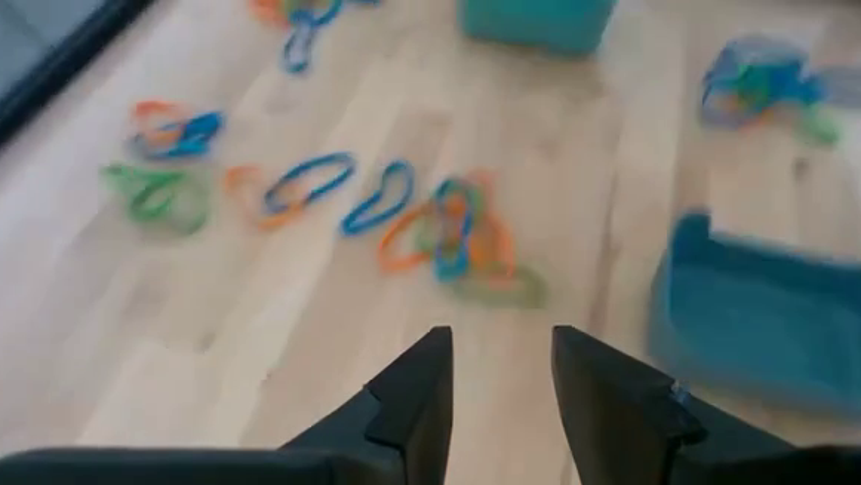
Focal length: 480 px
Q: Please say if the blue basket at x=784, y=325 is on the left or right of the tool.
A: Going by the photo, right.
Q: To grab the teal basket at x=553, y=24, do I steer left or right?
A: I'm going with right.
Q: Measured only along the gripper's pointing direction, how far away from the fingertips is the teal basket at x=553, y=24?
A: Around 37.6 centimeters to go.
Q: Compute the distance along the gripper's forward axis from the finger tips to the blue basket at x=784, y=325.
A: I'd say 18.9 centimeters.
Q: In the end effector's frame, where vertically is the teal basket at x=553, y=24 compared with the gripper's line of pointing?
A: Looks like 11.7 centimeters up.
